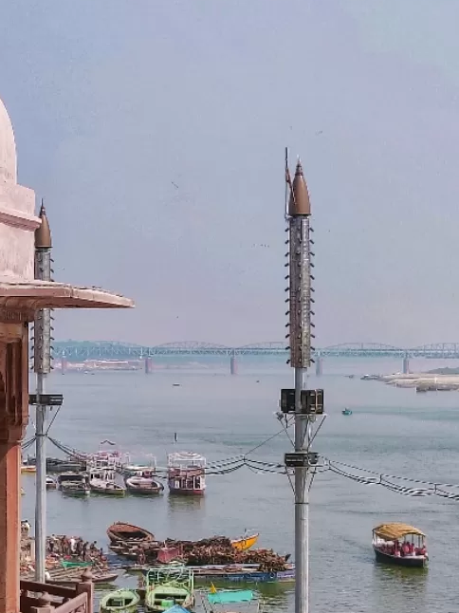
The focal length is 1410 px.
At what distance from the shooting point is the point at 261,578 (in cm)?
6705

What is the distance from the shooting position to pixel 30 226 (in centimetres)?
924

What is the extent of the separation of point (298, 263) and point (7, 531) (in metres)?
23.2

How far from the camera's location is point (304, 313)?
3251 cm

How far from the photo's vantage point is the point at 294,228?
106 ft

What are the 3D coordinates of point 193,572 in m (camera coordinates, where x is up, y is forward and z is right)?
(-12.40, 65.76, -1.67)

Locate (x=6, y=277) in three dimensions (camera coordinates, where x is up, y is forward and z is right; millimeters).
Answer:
(174, 8414, -1342)

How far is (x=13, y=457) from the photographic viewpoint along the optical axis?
9.63 m

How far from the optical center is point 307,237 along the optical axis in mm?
32273

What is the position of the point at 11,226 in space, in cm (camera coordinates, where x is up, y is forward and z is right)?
(50, 881, -137)

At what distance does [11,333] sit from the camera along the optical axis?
926 cm

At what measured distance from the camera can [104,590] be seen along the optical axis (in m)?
62.4

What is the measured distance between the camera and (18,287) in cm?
803
